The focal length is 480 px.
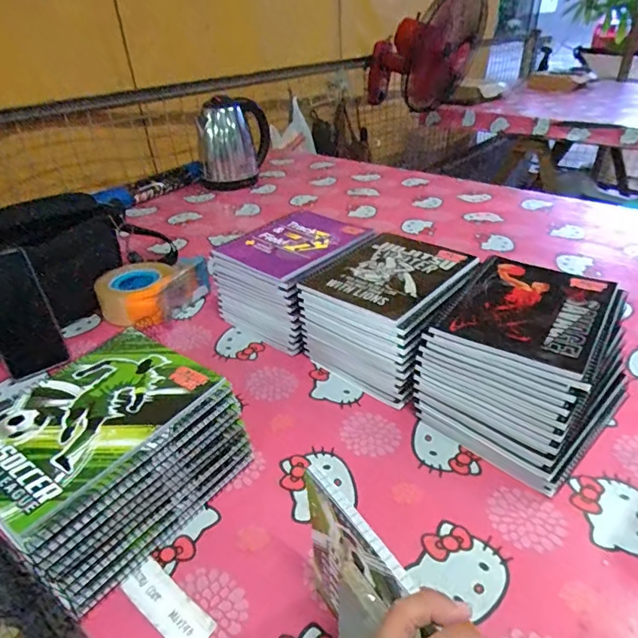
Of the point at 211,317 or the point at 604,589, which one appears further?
the point at 211,317

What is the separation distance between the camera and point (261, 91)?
1584mm

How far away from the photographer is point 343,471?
49.5 centimetres

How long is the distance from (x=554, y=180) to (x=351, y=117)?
108.4cm

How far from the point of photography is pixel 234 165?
129.2 cm

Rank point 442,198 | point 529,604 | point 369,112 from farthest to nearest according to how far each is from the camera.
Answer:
1. point 369,112
2. point 442,198
3. point 529,604

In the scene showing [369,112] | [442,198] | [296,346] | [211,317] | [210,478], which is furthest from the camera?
[369,112]

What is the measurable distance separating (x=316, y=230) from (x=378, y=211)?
418 mm

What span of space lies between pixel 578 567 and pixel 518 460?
10.0 centimetres

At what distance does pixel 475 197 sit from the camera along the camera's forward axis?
3.810 feet

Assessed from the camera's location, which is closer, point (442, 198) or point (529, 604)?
point (529, 604)

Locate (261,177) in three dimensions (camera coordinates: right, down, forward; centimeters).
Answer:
(-16.1, -39.4, 133.0)

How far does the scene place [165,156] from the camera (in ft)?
4.702

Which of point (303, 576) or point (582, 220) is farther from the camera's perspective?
point (582, 220)

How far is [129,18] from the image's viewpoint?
133.0 centimetres

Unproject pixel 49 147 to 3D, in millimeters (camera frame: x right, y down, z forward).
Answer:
(-640, -408, 1129)

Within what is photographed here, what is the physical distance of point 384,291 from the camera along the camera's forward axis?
0.562 meters

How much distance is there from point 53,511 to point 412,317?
37.2 centimetres

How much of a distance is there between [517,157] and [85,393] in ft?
7.055

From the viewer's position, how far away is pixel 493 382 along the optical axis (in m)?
0.477

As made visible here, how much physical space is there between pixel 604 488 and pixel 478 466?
0.381 feet

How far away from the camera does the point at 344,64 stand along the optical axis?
1.797m

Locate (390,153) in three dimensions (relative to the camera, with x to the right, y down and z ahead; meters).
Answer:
(0.333, -0.765, 2.205)
